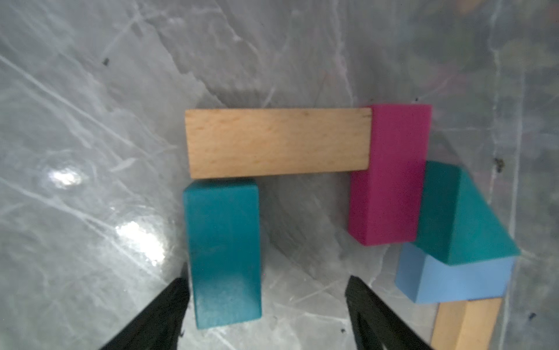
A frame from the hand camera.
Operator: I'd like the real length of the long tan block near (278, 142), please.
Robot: 7.1 cm
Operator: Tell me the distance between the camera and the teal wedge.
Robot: 7.6 cm
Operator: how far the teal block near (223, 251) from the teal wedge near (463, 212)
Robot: 9.5 cm
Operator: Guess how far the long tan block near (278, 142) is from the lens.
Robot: 7.4 cm
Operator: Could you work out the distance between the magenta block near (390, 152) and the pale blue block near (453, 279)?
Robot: 7.2 cm
